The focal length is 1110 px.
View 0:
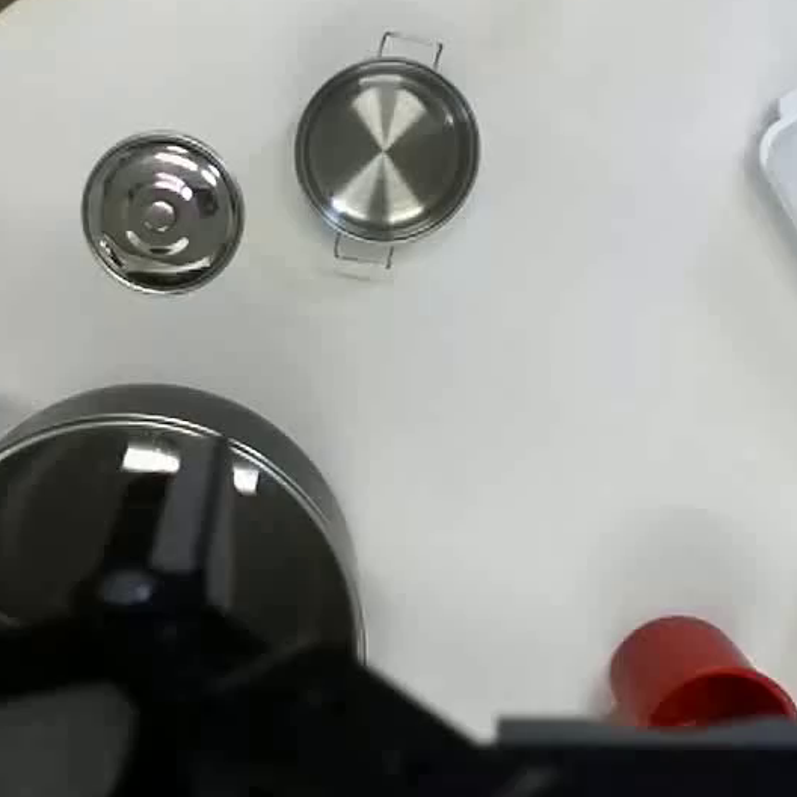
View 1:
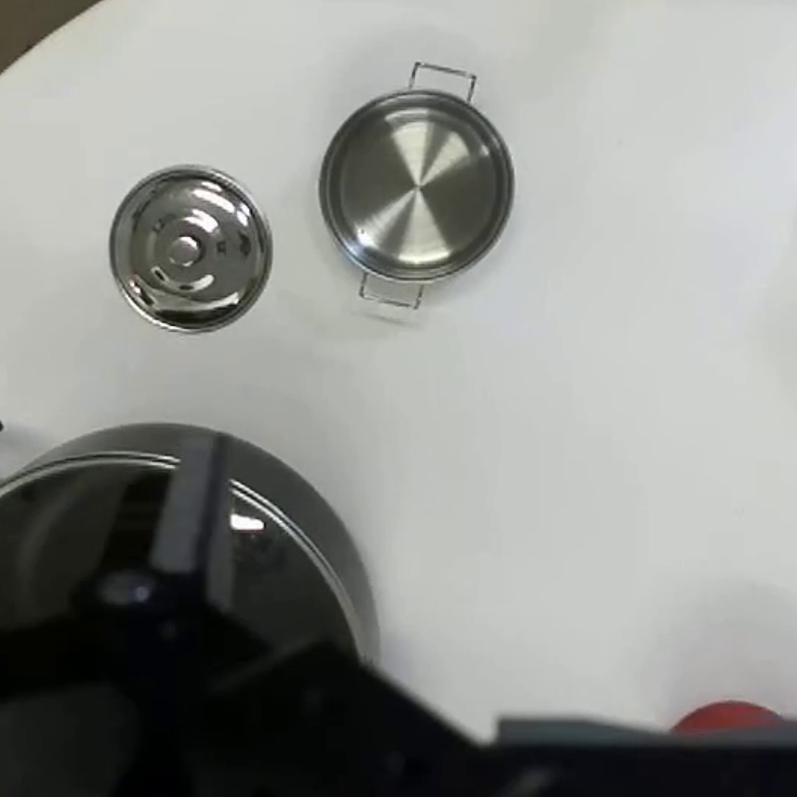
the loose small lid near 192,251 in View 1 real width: 9.2cm.
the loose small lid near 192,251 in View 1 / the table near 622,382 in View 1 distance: 25.6cm.
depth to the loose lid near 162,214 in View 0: 65.2cm.
